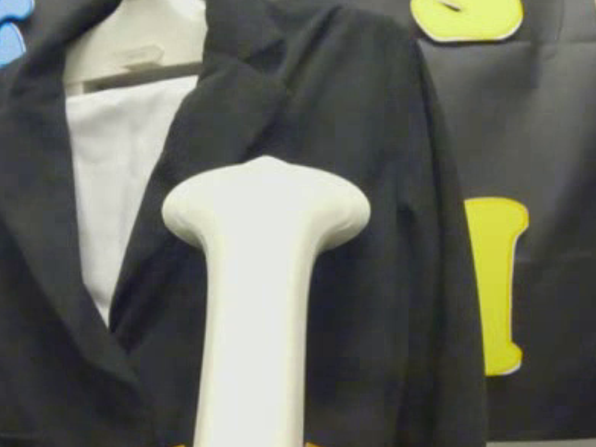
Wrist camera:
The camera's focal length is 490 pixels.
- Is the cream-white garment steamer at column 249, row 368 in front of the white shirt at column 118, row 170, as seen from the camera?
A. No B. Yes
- B.
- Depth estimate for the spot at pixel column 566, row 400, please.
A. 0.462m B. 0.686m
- B.
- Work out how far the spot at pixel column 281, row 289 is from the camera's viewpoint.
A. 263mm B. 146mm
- B.
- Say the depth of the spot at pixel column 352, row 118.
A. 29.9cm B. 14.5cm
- A.
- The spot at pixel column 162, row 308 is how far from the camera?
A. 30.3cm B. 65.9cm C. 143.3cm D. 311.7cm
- A.
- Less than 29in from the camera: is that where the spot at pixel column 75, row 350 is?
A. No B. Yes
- B.
